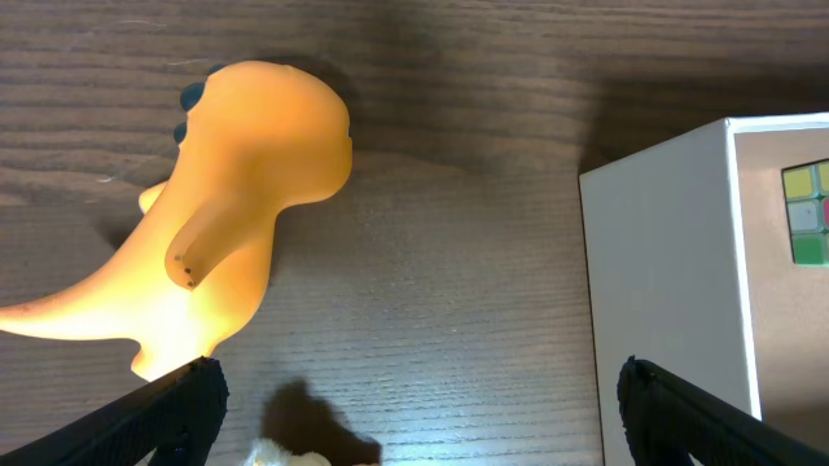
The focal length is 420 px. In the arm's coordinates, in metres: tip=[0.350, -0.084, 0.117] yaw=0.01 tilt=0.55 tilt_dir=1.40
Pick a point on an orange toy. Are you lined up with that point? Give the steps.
Orange toy: pixel (188, 244)
Spot straight below the gripper: (388, 318)
Offset right in the image ≈ -0.070 m
Offset up in the image ≈ 0.033 m
Image right, in the arm's axes = (cos(yaw), sin(yaw)) = (cos(0.01), sin(0.01)) = (1.000, 0.010)
Image up, in the arm's axes = (-sin(yaw), cos(yaw)) = (-0.010, 1.000)
Move = offset right * image right + offset up * image up = -0.070 * (1.000, 0.010) + 0.033 * (-0.010, 1.000) = (-0.070, 0.032) m
Target = tip + move = (0.350, -0.084) + (-0.070, 0.032) = (0.280, -0.052) m
Length of the move = sqrt((-0.070)^2 + 0.032^2) = 0.077 m
Lined up (within 0.02 m)? 0.077 >= 0.02, so no
